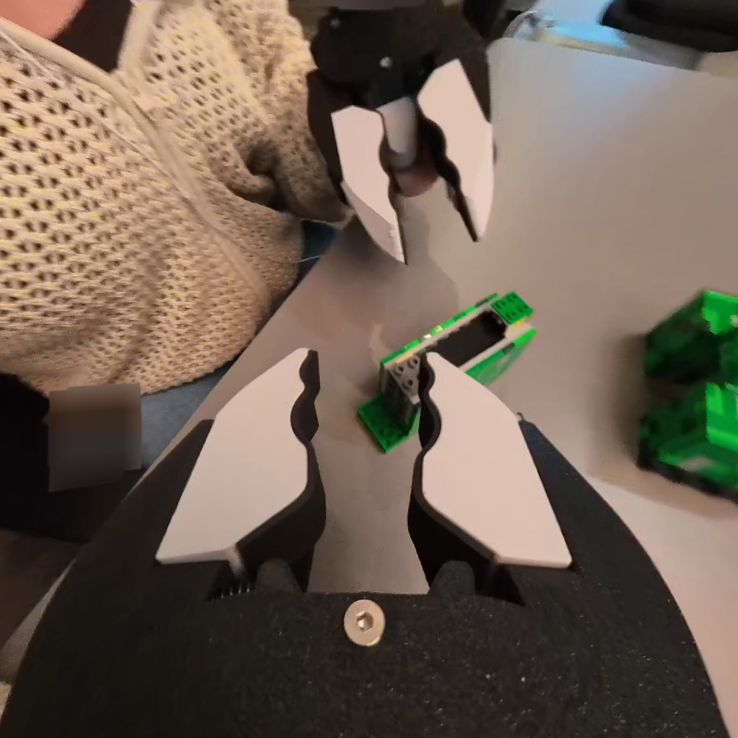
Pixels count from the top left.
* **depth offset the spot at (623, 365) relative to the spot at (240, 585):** 17 centimetres
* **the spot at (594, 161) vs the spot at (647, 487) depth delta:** 14 centimetres
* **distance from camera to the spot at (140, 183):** 24 centimetres
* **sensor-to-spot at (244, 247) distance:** 33 centimetres
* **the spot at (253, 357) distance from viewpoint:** 24 centimetres
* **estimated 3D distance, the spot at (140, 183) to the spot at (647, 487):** 36 centimetres
